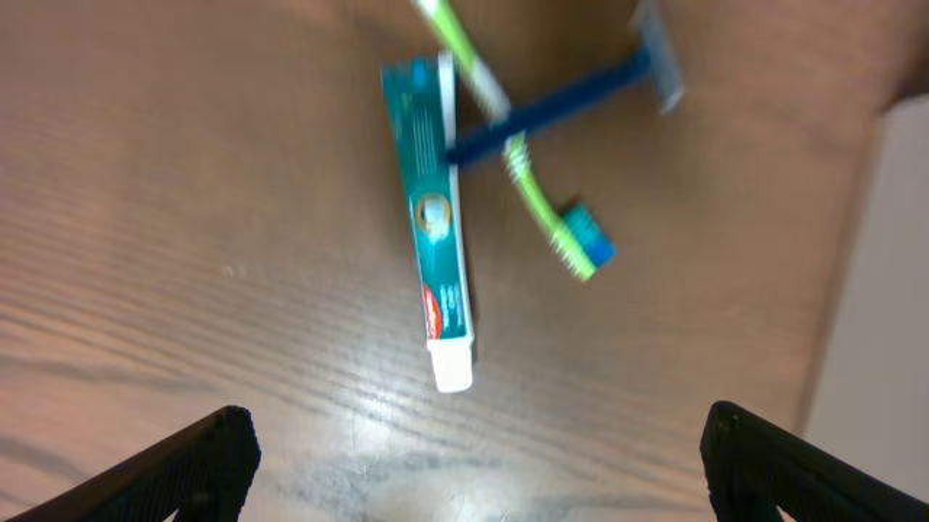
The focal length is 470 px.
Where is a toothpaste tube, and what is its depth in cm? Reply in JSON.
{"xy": [417, 81], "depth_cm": 21.3}
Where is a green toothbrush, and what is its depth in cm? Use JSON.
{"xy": [578, 260], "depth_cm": 21.8}
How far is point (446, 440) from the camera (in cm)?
23.2
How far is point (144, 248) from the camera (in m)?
0.224
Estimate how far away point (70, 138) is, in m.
0.221
